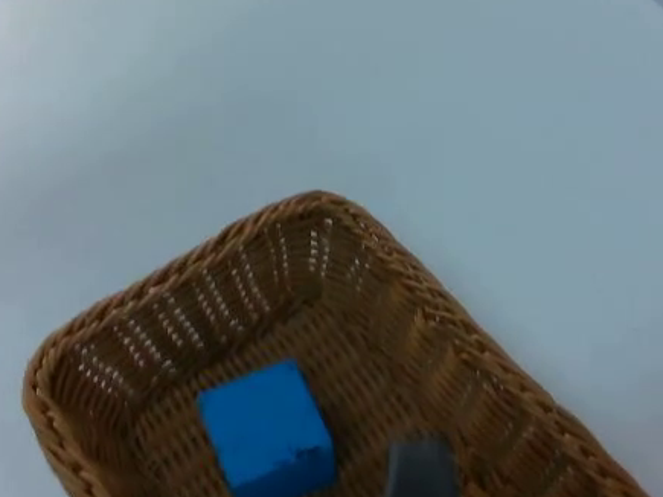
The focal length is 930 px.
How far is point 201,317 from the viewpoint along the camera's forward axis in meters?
0.48

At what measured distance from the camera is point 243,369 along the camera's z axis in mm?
493

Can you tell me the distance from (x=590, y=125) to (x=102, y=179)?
1.018 feet

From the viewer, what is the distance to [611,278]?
53.2cm

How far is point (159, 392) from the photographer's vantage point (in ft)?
1.59

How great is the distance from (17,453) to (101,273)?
11.3 centimetres

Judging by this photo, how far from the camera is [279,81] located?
62.4 centimetres

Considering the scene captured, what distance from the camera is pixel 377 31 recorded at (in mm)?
649

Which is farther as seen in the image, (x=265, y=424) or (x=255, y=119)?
(x=255, y=119)

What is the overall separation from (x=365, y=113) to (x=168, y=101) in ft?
0.43

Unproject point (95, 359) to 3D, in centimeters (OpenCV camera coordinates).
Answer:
(-11.6, 5.5, 45.8)

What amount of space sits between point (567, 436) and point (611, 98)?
0.28 m

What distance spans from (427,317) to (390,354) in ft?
0.13

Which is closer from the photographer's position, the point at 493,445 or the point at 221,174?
the point at 493,445

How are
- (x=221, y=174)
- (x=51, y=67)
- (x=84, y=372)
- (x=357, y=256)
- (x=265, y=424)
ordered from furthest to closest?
(x=51, y=67), (x=221, y=174), (x=357, y=256), (x=84, y=372), (x=265, y=424)

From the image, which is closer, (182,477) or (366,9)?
(182,477)

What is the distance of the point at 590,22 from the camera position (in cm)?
64.8

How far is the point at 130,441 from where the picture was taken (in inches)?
18.51

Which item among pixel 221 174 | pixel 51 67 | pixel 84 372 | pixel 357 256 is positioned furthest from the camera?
pixel 51 67

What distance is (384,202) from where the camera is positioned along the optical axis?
1.856 feet

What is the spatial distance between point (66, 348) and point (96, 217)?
0.456 feet

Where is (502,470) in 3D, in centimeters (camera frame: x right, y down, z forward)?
(8.1, 10.6, 44.5)

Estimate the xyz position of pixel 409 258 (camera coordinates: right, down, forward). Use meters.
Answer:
(0.039, 0.005, 0.467)
